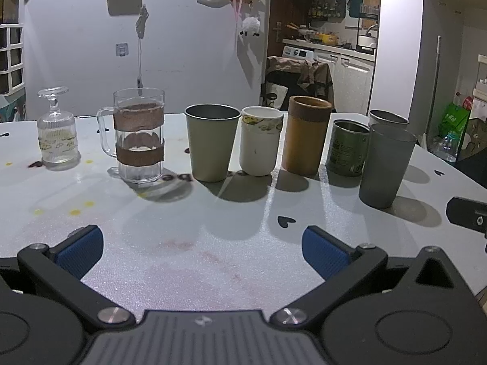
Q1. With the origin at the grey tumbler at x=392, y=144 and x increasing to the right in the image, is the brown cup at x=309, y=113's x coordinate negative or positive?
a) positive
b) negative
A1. b

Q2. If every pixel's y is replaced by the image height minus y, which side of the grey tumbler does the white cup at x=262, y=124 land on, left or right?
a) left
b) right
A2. a

